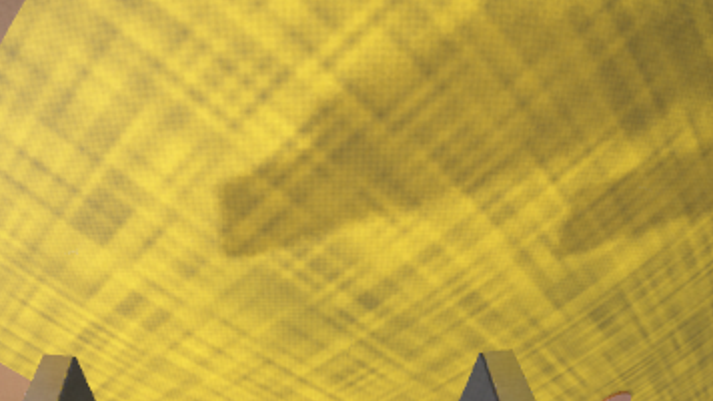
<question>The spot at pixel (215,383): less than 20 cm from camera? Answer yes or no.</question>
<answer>yes</answer>
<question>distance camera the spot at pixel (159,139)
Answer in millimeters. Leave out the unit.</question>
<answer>111</answer>
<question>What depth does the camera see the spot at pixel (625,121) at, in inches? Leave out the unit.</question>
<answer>4.8</answer>
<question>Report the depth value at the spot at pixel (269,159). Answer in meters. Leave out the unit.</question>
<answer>0.118</answer>
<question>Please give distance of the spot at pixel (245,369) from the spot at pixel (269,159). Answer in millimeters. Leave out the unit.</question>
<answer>80</answer>
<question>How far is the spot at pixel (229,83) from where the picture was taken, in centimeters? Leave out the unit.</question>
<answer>10.6</answer>
